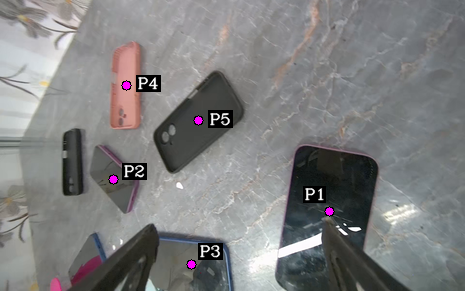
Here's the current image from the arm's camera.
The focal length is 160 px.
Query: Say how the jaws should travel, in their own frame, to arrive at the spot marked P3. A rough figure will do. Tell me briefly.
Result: About 7 cm left, 17 cm down and 7 cm forward.
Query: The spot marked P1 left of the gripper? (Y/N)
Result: N
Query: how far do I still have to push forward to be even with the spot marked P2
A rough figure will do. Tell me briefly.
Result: Roughly 19 cm.
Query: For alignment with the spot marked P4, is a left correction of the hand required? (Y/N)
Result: Y
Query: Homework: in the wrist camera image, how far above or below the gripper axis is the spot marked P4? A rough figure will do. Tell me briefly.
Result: Shift 3 cm up to line up.
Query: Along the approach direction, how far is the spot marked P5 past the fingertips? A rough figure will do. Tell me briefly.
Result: 16 cm.
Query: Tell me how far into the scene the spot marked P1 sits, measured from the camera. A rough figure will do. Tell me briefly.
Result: I'd estimate 16 cm.
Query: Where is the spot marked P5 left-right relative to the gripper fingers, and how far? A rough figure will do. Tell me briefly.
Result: Should be 5 cm left.
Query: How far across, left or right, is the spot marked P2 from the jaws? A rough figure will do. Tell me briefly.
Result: Roughly 24 cm left for the spot marked P2.
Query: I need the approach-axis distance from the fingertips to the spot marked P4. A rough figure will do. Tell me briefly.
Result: Still 27 cm.
